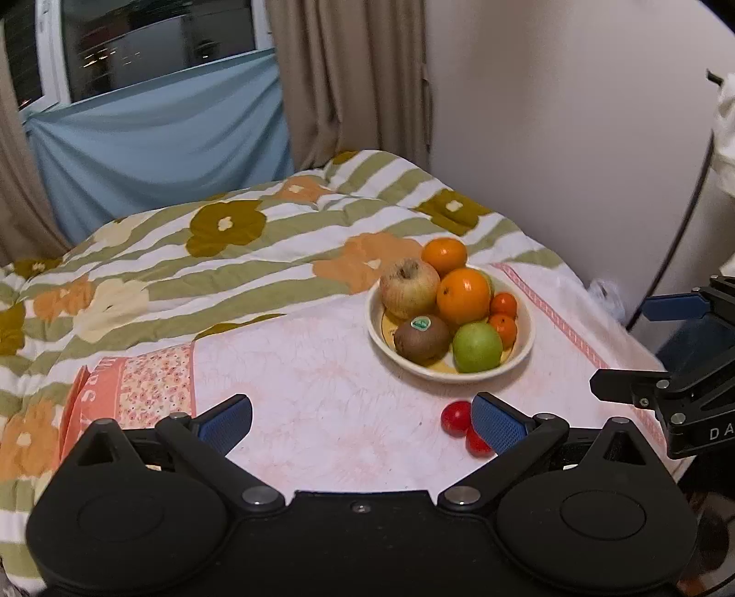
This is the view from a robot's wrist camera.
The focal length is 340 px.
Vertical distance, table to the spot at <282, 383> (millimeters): 0
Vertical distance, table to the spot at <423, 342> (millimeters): 36
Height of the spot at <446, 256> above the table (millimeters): 63
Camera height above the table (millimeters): 293
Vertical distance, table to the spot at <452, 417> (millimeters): 22
